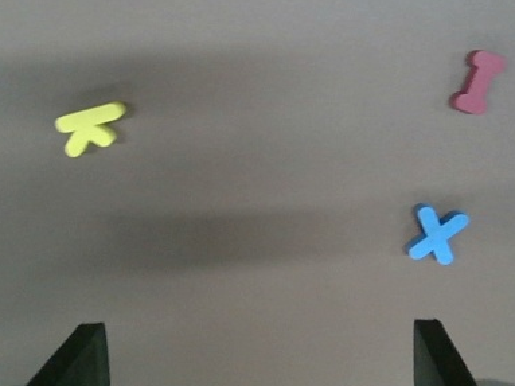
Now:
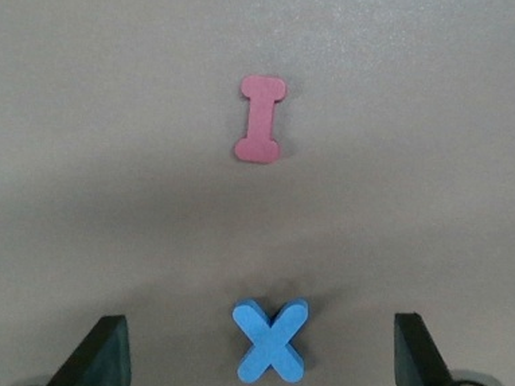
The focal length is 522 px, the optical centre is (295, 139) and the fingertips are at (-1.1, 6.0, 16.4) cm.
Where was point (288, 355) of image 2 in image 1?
[446, 247]
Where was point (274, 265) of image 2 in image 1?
[452, 184]
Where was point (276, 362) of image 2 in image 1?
[437, 249]
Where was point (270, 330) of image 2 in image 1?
[440, 228]
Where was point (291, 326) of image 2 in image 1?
[454, 228]
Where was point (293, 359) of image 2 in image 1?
[448, 250]
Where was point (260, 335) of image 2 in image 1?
[432, 229]
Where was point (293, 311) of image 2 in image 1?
[458, 218]
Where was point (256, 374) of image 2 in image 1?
[421, 254]
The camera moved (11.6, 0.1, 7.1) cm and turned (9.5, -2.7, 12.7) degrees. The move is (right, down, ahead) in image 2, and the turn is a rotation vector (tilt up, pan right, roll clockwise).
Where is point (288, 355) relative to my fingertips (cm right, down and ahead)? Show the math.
Same point in image 1: (446, 247)
Lens distortion: small
Corrected for the turn = (446, 247) rotated by (-9.5, 2.7, -12.7) degrees = (512, 301)
Parallax in x = 512 − 288 = 224 px
Pixels from centre = 512 − 295 = 217 px
Depth = (focal length × move right − pixels from centre × move ahead) ÷ parallax = (522 × 11.6 − 217 × 7.1) ÷ 224 = (6055.2 − 1540.7) ÷ 224 = 4514.5 ÷ 224 = 20.2 cm
Right of the camera = (x − centre x) × depth ÷ focal length = (288 − 295) × 20.2 ÷ 522 = -0.3 cm
Down from the camera = (y − centre y) × depth ÷ focal length = (355 − 139) × 20.2 ÷ 522 = 8.4 cm
Offset = (right, down, depth) − fingertips = (-0.3, 8.4, 20.2) − (-1.1, 6.0, 16.4) = (0.8, 2.4, 3.8) cm
Between the fingers? no
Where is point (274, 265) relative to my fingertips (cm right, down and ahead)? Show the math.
Same point in image 1: (452, 184)
Lens distortion: small
Corrected for the turn = (452, 184) rotated by (-9.5, 2.7, -12.7) degrees = (499, 234)
Parallax in x = 499 − 274 = 225 px
Pixels from centre = 499 − 295 = 204 px
Depth = (focal length × move right − pixels from centre × move ahead) ÷ parallax = (522 × 11.6 − 204 × 7.1) ÷ 225 = (6055.2 − 1448.4) ÷ 225 = 4606.8 ÷ 225 = 20.5 cm
Right of the camera = (x − centre x) × depth ÷ focal length = (274 − 295) × 20.5 ÷ 522 = -0.8 cm
Down from the camera = (y − centre y) × depth ÷ focal length = (265 − 139) × 20.5 ÷ 522 = 4.9 cm
Offset = (right, down, depth) − fingertips = (-0.8, 4.9, 20.5) − (-1.1, 6.0, 16.4) = (0.3, -1.1, 4.1) cm
Between the fingers? no
